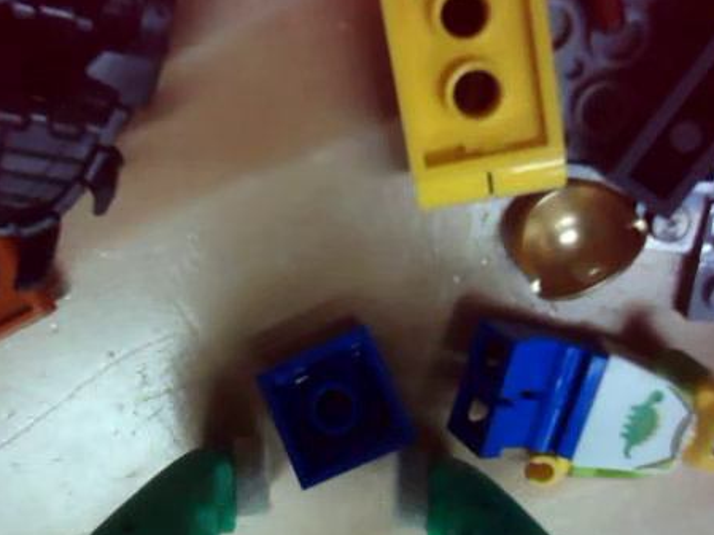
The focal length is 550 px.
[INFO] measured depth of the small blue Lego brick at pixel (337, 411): 4.9 inches
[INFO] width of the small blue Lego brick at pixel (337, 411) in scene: 1.1 inches
